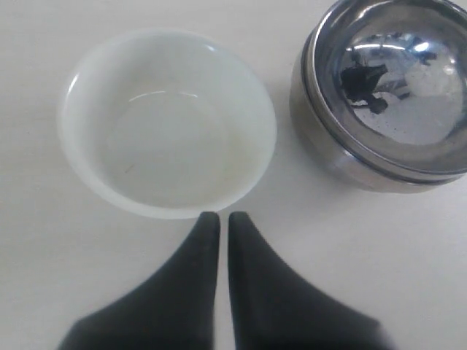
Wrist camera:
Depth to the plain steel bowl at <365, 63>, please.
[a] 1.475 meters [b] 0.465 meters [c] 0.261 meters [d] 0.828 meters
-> c
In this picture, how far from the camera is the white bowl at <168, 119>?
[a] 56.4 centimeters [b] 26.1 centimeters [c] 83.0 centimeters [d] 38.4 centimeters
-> b
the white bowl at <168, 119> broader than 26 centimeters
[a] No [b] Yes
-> a
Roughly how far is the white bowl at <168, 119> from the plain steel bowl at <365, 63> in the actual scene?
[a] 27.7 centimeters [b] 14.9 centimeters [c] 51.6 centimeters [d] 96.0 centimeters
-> b
